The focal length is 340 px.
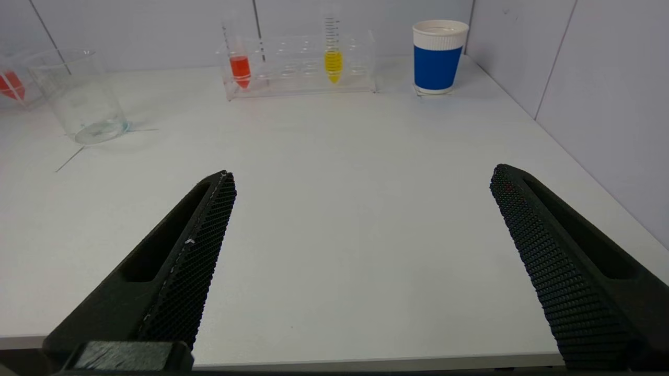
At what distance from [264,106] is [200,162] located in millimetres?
158

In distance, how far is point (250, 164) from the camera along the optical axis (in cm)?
39.5

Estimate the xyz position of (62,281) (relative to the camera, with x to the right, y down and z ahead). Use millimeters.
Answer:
(-223, 73, 274)

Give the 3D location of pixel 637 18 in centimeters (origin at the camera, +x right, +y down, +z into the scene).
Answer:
(25.8, -15.0, 29.0)

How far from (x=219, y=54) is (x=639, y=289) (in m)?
0.549

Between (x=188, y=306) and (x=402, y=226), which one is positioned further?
(x=402, y=226)

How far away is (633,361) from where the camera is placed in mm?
64

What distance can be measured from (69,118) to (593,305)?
0.543 m

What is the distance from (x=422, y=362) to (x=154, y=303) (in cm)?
18.9

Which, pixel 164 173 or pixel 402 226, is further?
pixel 164 173

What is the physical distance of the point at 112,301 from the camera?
7.0cm

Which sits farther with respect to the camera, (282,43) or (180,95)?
(282,43)

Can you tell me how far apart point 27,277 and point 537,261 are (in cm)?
36.6

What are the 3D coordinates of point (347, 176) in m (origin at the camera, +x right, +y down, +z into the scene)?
(0.011, -0.017, 0.366)

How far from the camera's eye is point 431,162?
0.382 meters

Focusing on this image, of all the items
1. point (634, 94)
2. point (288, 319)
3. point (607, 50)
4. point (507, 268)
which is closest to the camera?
point (288, 319)

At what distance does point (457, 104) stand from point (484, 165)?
15.8cm

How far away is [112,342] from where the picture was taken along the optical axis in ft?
0.204

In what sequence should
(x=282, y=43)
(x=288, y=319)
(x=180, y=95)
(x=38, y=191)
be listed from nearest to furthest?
(x=288, y=319), (x=38, y=191), (x=180, y=95), (x=282, y=43)

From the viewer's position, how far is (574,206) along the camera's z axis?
0.317m

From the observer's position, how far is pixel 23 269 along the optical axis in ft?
0.941

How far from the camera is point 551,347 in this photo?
0.213 metres

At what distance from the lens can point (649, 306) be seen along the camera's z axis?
0.067 metres
